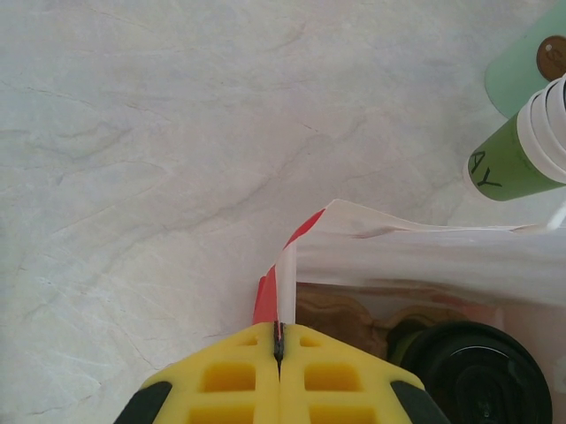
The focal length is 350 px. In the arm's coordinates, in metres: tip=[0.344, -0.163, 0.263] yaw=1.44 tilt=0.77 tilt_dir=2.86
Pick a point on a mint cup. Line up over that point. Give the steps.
Mint cup: pixel (516, 71)
Going straight down, the gripper lands at: (243, 328)
Offset right in the picture ≈ 0.296 m
Offset up in the picture ≈ 0.267 m
Picture right, in the arm's axes = (cos(yaw), sin(yaw)) = (cos(1.44), sin(1.44)) = (0.130, 0.991)
Picture up, in the arm's axes = (-sin(yaw), cos(yaw)) = (-0.991, 0.130)
Move = offset right · picture right + offset up · picture up = 0.296 · (0.130, 0.991) + 0.267 · (-0.991, 0.130) = (-0.226, 0.328) m
Target = tip + move = (0.344, -0.163) + (-0.226, 0.328) = (0.118, 0.165) m
Length of the move = √((-0.226)² + 0.328²) = 0.398 m
Already lined up (within 0.02 m)? 0.398 ≥ 0.02, so no
